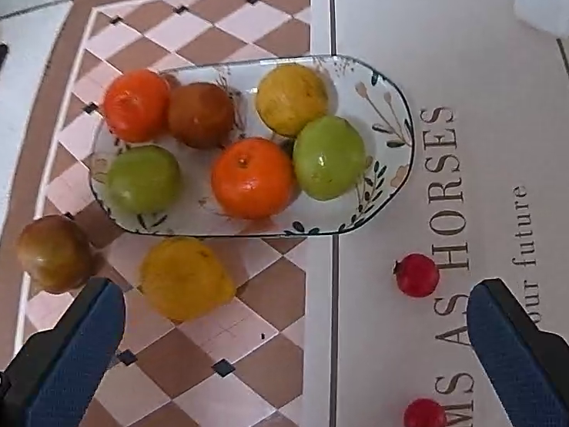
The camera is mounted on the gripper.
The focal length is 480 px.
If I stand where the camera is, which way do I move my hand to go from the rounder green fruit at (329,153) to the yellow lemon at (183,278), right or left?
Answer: left
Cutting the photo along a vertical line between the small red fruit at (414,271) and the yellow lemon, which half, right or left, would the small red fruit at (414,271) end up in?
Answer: right
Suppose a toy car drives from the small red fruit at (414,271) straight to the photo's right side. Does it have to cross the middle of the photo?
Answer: no
